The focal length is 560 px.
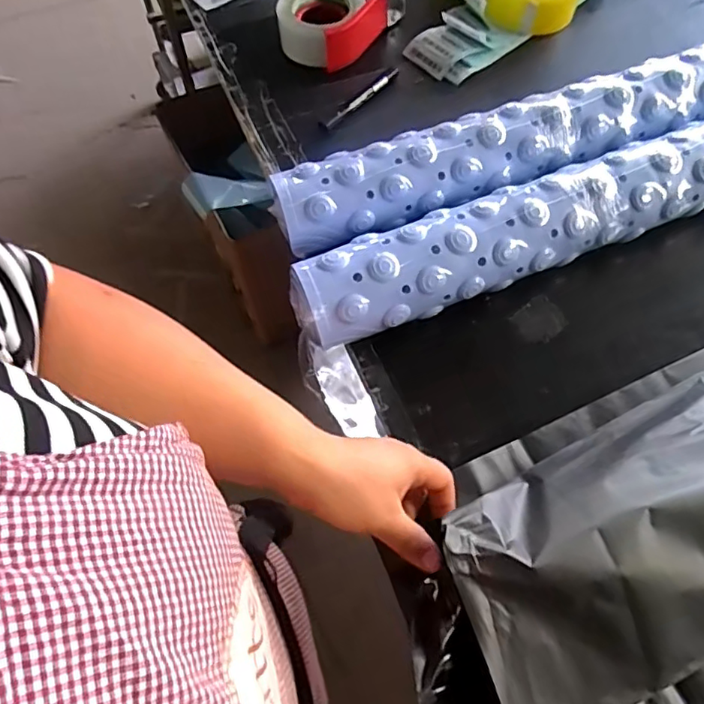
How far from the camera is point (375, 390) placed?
0.526 m

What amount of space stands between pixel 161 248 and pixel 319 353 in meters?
0.856

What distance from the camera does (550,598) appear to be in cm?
35.9

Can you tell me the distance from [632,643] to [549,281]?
36.6 centimetres

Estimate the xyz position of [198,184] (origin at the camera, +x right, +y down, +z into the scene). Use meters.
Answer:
(-0.325, -0.357, 1.167)

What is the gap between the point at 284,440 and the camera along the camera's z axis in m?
0.364

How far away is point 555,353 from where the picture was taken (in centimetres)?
54.3

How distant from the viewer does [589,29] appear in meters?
0.777

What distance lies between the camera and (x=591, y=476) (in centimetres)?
40.3

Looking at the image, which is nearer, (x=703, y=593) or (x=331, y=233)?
(x=703, y=593)

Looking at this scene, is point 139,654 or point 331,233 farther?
point 331,233

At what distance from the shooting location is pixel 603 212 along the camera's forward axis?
526mm

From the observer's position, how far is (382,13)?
716 millimetres

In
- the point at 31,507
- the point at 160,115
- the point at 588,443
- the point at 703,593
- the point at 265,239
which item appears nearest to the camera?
the point at 31,507

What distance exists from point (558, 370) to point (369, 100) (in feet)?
1.329

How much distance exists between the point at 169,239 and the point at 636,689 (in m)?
1.537

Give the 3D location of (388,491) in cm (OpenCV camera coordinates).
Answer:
(2.5, 9.4, 38.3)

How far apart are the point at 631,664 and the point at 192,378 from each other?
340mm

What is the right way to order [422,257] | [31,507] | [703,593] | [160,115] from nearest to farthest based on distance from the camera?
[31,507], [703,593], [422,257], [160,115]

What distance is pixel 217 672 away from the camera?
0.236 metres

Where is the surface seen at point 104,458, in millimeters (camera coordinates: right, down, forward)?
(-99, 42, 227)

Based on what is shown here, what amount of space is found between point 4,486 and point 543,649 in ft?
1.090

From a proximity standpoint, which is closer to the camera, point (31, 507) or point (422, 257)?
point (31, 507)
